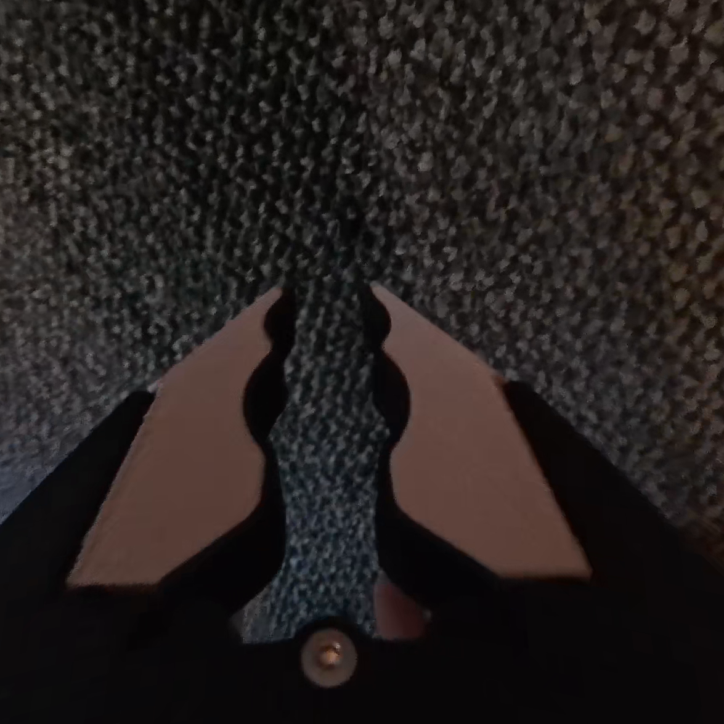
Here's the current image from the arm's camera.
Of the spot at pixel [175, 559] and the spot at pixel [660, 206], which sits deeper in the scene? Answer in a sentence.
It's the spot at pixel [660, 206].
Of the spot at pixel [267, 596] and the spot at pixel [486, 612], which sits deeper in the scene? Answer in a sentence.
It's the spot at pixel [267, 596].
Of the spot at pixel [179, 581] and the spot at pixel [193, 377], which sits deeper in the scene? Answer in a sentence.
It's the spot at pixel [193, 377].
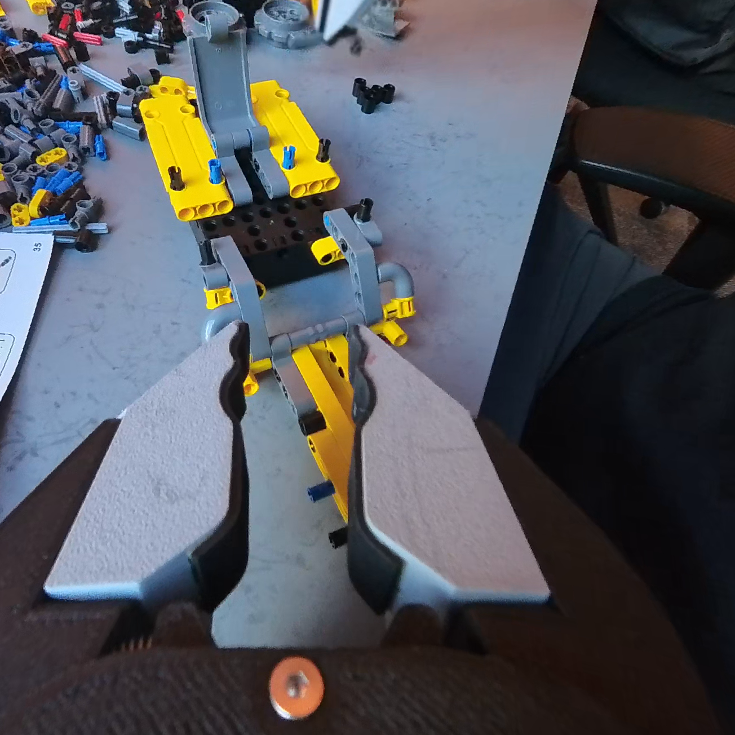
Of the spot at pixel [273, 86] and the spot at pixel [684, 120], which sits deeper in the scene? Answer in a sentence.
It's the spot at pixel [684, 120].
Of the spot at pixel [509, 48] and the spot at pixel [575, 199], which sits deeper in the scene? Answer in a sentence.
It's the spot at pixel [575, 199].
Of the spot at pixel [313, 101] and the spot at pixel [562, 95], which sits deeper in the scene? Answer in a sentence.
It's the spot at pixel [562, 95].
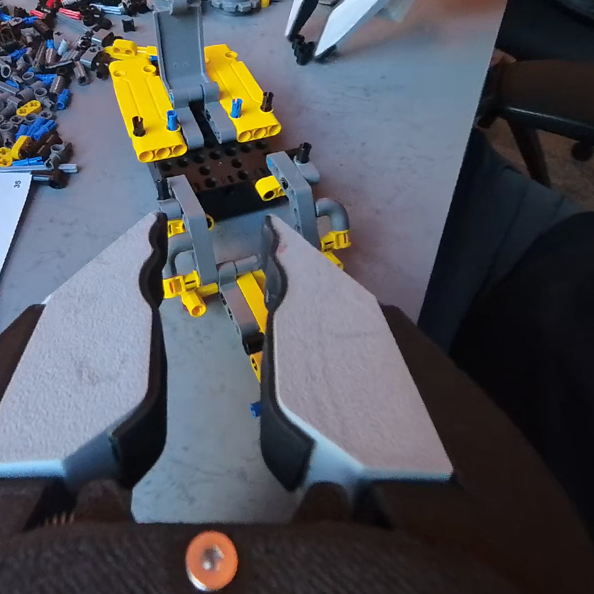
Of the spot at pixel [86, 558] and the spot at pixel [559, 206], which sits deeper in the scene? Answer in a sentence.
It's the spot at pixel [559, 206].
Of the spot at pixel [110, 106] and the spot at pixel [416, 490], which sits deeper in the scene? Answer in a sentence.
It's the spot at pixel [110, 106].
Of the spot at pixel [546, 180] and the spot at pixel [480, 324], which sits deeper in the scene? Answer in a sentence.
It's the spot at pixel [546, 180].
